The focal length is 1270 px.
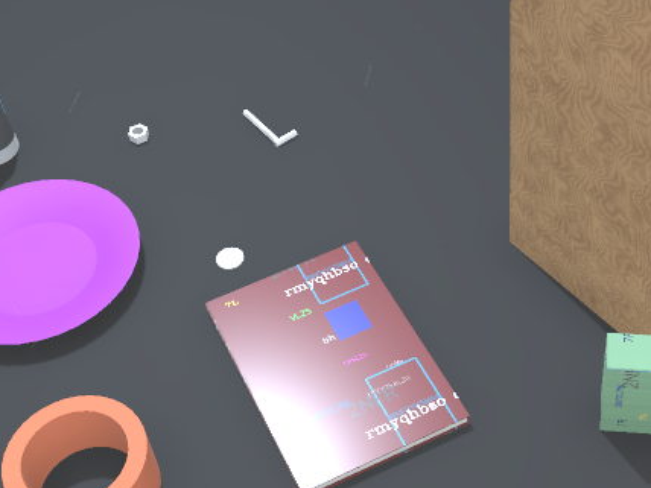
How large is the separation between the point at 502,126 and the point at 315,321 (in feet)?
0.892

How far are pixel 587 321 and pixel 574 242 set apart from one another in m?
0.068

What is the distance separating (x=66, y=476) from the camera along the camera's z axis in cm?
93.9

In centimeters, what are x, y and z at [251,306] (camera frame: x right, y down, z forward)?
(-5.9, 5.0, 101.4)

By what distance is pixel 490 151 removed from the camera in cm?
111.4

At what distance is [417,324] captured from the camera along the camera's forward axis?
997 mm

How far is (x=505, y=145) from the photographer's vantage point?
1.117 m

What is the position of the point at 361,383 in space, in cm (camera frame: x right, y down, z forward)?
(2.7, 10.5, 95.3)

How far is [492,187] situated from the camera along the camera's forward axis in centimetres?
108.5

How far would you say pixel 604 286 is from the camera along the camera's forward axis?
0.952 meters

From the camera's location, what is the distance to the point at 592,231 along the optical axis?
3.036ft

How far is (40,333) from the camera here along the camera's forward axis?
101.2 cm

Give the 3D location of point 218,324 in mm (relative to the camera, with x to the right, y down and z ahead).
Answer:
(-85, 64, 1005)

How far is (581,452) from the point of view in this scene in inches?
35.63
